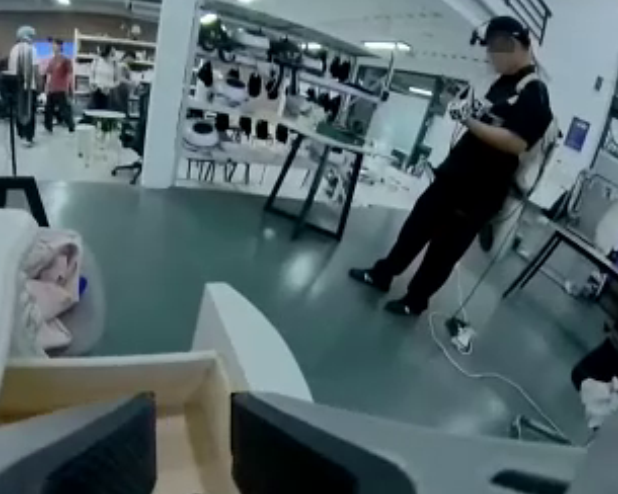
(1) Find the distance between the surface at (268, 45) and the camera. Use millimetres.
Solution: Approx. 2276 millimetres
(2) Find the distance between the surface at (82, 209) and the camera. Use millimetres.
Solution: Approx. 1630 millimetres
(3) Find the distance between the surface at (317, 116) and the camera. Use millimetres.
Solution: Approx. 2173 millimetres
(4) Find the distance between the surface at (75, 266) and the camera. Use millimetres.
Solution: Approx. 493 millimetres
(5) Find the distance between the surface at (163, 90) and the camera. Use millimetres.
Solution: Approx. 1904 millimetres
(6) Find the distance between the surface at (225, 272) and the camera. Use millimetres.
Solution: Approx. 1619 millimetres
